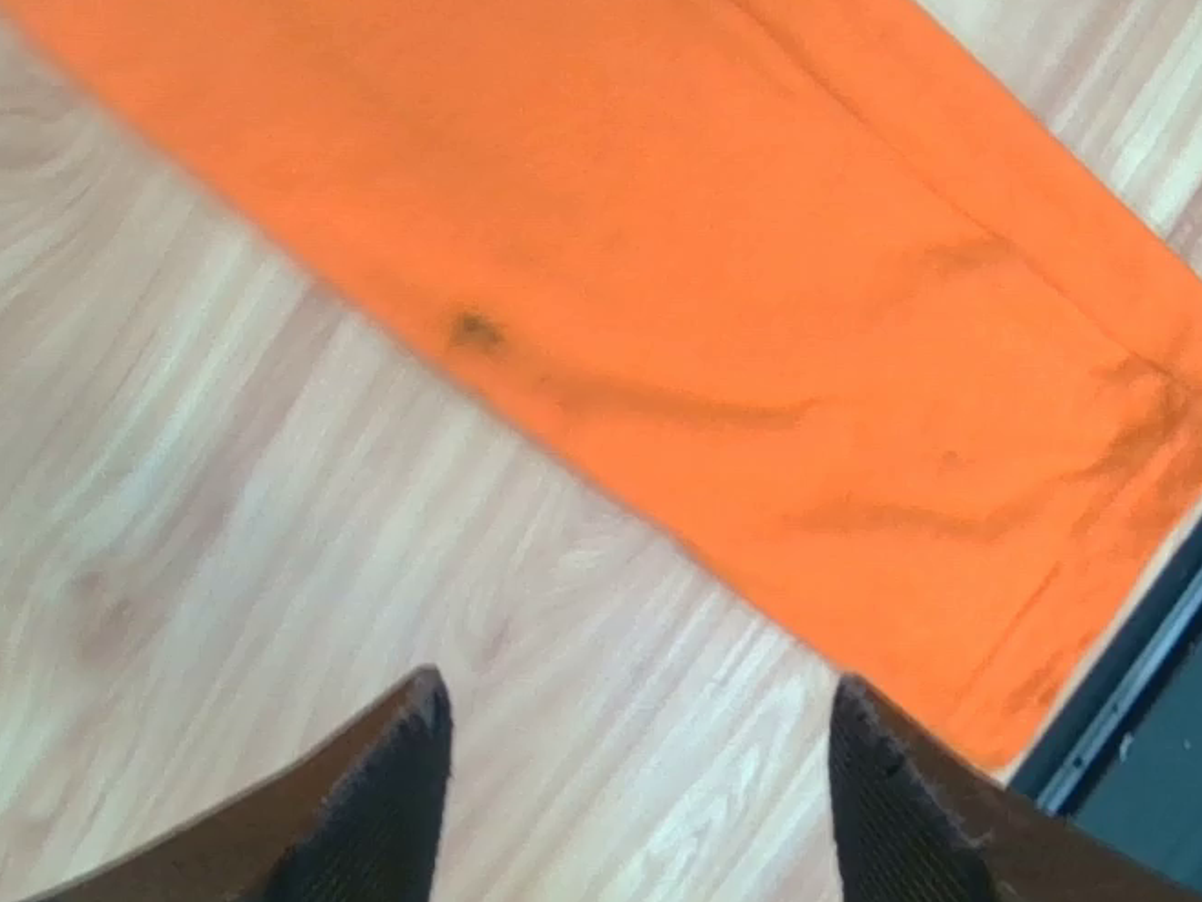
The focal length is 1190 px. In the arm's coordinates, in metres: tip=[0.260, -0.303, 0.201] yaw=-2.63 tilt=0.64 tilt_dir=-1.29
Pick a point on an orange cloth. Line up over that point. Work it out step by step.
Orange cloth: at (579, 104)
Spot straight below the gripper: (528, 437)
Offset right in the image ≈ 0.016 m
Offset up in the image ≈ 0.091 m
Image right, in the arm's axes = (cos(yaw), sin(yaw)) = (cos(-2.63), sin(-2.63)) = (-0.872, -0.490)
Image up, in the arm's axes = (-sin(yaw), cos(yaw)) = (0.490, -0.872)
Move = offset right × image right + offset up × image up = 0.016 × (-0.872, -0.490) + 0.091 × (0.490, -0.872) = (0.031, -0.087) m
Target = tip + move = (0.260, -0.303) + (0.031, -0.087) = (0.291, -0.390) m
Length of the move = √(0.031² + (-0.087)²) = 0.092 m
Lined up already (within 0.02 m)? 0.092 ≥ 0.02, so no
